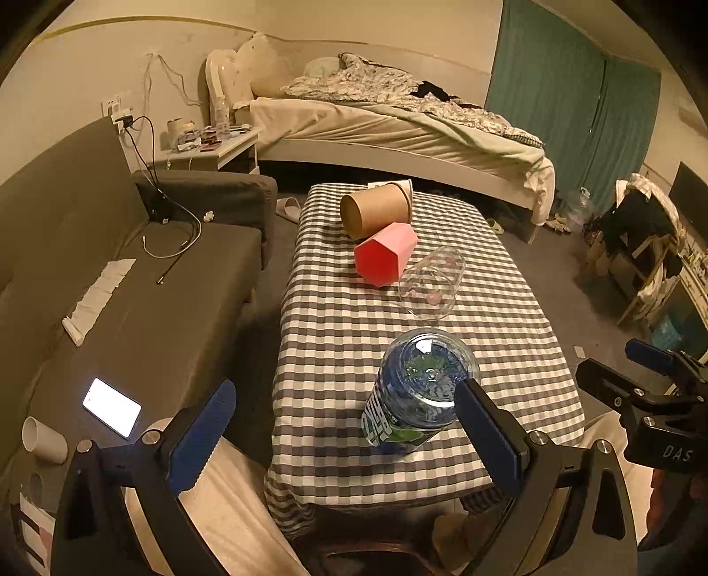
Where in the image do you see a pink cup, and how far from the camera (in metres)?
(385, 259), 0.332 metres

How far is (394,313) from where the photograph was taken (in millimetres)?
335

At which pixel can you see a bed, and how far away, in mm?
(398, 129), 1196 mm

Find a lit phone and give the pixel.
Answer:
[112,406]

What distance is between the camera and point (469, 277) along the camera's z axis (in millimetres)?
401

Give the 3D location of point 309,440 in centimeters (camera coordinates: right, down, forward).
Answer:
(-3.1, 12.3, 22.3)

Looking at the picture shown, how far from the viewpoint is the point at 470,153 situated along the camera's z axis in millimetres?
1218

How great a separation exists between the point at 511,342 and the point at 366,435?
0.238 meters

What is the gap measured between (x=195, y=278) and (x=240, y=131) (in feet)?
2.799

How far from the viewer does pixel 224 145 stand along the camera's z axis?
89.9 centimetres

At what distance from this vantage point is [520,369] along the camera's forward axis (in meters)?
0.291

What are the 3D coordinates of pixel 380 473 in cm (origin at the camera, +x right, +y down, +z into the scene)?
(3.3, 15.1, 20.8)

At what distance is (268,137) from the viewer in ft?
4.070

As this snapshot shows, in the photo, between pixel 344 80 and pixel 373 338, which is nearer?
pixel 373 338

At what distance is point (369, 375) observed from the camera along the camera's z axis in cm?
27.5

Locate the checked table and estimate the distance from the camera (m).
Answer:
(509, 337), 0.326 m

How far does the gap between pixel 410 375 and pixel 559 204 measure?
129.21 inches

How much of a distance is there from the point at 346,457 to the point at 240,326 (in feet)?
2.590

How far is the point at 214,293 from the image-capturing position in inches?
23.69

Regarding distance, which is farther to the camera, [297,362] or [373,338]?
[373,338]

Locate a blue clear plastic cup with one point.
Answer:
(418, 390)

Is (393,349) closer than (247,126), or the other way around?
(393,349)

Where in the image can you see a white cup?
(42,440)
